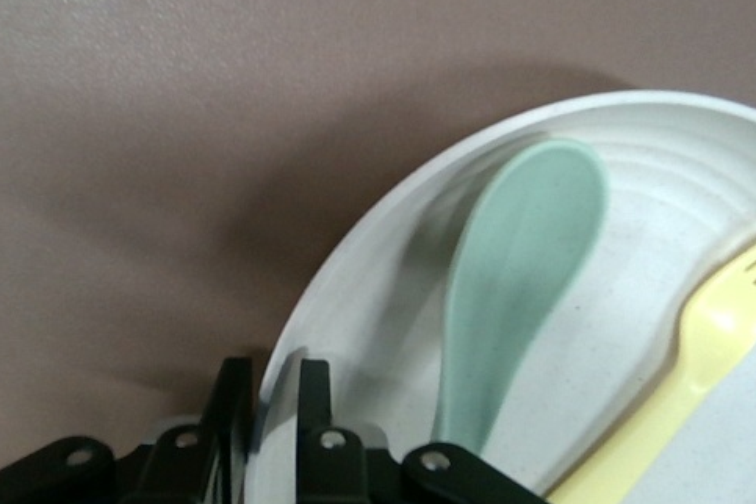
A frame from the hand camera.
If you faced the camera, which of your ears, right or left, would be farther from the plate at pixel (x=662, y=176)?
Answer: right
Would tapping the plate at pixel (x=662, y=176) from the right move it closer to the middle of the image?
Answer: yes
